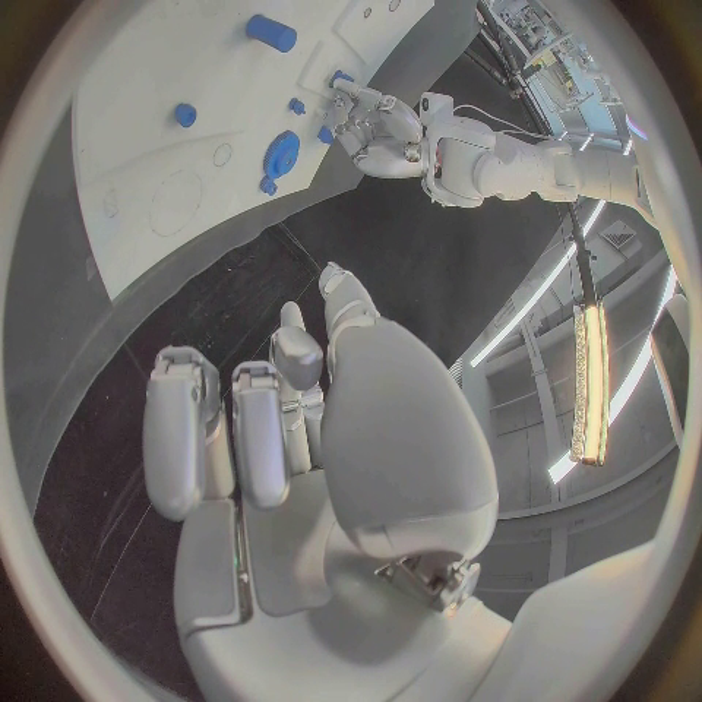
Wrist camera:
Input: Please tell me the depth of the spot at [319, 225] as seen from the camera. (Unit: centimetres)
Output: 102.0 centimetres
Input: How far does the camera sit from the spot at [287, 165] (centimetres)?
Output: 23.7 centimetres
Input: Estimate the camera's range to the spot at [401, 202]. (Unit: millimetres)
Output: 894 millimetres
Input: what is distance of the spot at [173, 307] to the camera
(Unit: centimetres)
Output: 67.8 centimetres
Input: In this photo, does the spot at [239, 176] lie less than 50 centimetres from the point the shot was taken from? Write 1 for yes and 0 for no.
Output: 1
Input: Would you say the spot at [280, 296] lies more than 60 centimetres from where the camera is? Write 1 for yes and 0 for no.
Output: 1
